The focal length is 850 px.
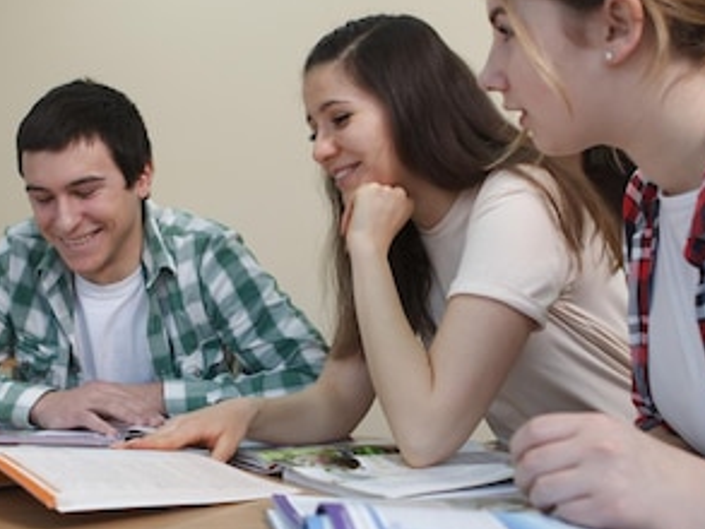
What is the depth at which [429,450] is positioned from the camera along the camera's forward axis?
1.00 m

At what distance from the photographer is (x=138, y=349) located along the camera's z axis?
1.69m

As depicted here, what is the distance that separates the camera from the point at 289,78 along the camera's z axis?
106 inches

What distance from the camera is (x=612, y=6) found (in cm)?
83

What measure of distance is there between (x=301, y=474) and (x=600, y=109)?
1.61ft

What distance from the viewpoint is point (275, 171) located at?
8.87ft

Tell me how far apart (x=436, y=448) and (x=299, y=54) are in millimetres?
1913

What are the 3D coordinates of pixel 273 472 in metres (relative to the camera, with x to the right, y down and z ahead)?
(-0.09, 0.24, 0.98)

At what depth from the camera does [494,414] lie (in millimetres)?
1434

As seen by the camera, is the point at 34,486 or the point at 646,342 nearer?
the point at 34,486

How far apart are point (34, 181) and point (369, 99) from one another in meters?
0.70

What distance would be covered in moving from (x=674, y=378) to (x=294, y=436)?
0.57 meters

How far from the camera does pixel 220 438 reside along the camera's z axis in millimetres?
1067

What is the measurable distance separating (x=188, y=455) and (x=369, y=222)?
402 millimetres

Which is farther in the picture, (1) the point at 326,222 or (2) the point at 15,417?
(1) the point at 326,222

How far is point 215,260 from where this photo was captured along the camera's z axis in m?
1.66

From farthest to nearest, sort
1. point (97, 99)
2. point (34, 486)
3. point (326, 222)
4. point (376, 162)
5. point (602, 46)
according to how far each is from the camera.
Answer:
1. point (326, 222)
2. point (97, 99)
3. point (376, 162)
4. point (602, 46)
5. point (34, 486)

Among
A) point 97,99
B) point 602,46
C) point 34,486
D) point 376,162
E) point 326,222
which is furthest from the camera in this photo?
point 326,222

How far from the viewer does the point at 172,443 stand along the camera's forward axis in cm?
105

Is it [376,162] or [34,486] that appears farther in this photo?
[376,162]

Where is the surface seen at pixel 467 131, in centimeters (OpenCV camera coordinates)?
(17, -20, 129)

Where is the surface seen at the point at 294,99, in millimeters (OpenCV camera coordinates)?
(-187, -522, 2685)

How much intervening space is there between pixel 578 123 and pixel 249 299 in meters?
0.88
